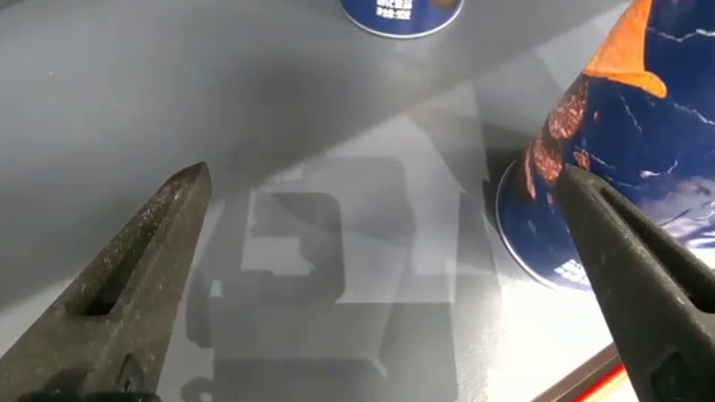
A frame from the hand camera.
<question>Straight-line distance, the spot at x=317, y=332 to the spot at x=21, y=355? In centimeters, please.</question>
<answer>10.2cm</answer>
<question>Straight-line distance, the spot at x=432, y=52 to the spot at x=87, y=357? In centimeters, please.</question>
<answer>18.9cm</answer>
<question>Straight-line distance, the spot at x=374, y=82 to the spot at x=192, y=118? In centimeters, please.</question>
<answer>8.2cm</answer>
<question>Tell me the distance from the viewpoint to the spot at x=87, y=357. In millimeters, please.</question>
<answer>67mm</answer>
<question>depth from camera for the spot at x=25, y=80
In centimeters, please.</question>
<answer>19.3cm</answer>
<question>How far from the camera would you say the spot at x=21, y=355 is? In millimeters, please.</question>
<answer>67mm</answer>
